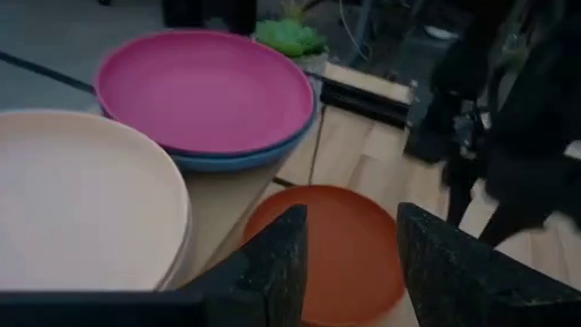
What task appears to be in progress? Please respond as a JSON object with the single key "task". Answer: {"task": "sorting or stacking plates by colour"}
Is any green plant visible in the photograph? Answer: Yes, one is visible.
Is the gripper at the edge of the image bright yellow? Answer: No, the gripper is dark in colour.
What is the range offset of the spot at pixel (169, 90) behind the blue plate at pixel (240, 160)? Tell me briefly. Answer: 6.6 cm behind.
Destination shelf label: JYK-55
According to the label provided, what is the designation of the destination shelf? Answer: The destination shelf is designated JYK-55.
